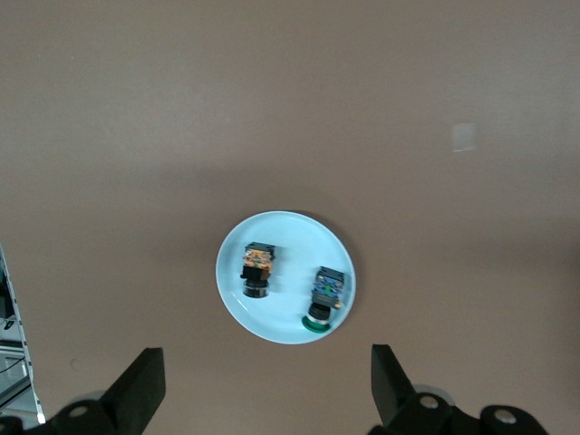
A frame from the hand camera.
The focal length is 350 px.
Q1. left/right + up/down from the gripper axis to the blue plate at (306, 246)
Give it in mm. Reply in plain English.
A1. Needs 28mm to the right and 4mm up to point at the blue plate.

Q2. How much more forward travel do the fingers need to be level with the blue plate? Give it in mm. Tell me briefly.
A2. Roughly 291mm.

